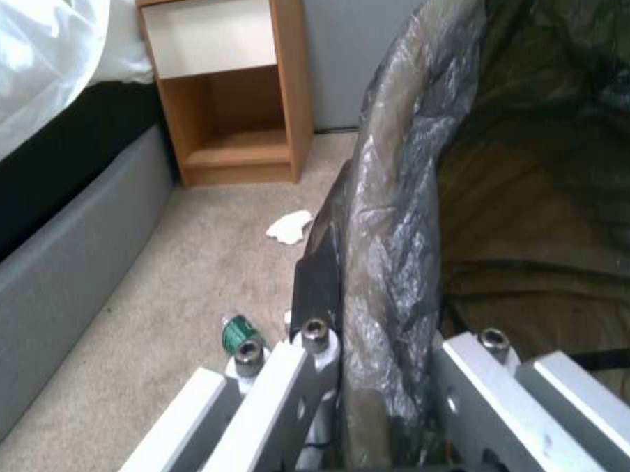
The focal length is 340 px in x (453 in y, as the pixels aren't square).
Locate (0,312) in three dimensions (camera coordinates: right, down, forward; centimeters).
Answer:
(-52.1, 9.5, 56.2)

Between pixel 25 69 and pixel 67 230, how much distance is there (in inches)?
9.10

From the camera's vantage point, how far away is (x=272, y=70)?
1.251m

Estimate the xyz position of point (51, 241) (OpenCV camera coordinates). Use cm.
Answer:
(-50.8, 0.8, 65.4)

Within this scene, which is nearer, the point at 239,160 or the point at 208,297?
the point at 208,297

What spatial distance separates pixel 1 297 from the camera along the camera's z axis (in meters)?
0.563

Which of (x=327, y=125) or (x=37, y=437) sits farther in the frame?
(x=327, y=125)

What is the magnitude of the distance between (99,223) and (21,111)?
22.5cm

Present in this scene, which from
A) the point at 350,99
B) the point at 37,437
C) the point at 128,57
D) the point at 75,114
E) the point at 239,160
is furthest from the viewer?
the point at 350,99

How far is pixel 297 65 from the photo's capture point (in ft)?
3.547

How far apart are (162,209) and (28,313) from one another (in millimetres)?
441

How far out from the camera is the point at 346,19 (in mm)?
1151

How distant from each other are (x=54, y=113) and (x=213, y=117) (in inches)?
27.57

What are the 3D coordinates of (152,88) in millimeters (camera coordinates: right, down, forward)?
(-481, -326, 1006)

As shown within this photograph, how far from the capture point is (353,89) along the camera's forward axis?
125.9 cm

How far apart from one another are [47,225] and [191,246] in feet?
1.019

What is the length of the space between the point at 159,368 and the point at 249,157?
609 mm

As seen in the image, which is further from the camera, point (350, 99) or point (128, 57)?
point (350, 99)

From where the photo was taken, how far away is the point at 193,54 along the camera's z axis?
949 mm

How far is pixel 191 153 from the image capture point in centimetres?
117.5

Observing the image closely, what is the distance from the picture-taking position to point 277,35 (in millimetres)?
894

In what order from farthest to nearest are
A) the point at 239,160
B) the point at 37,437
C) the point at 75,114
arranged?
the point at 239,160, the point at 75,114, the point at 37,437

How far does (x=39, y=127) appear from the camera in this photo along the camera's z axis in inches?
24.76
